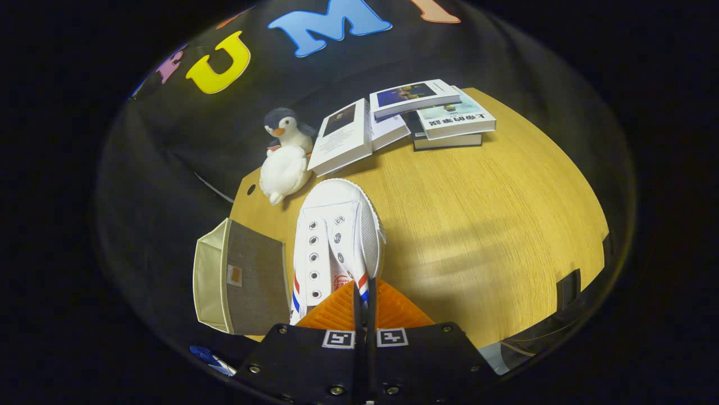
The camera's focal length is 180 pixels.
Operator: What's the range from the camera to the white shoe located at x=336, y=236?
Robot: Approximately 15.7 cm
Operator: Depth reading at the spot at x=450, y=206?
Robot: Approximately 31.4 cm
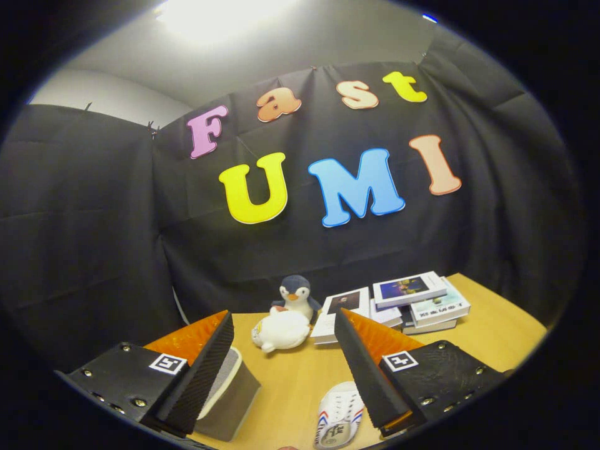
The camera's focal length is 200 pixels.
Operator: What's the range from the camera to the spot at x=315, y=315?
Robot: Approximately 66.6 cm
Operator: Depth reading at the penguin plush located at x=295, y=295?
Robot: Approximately 63.7 cm
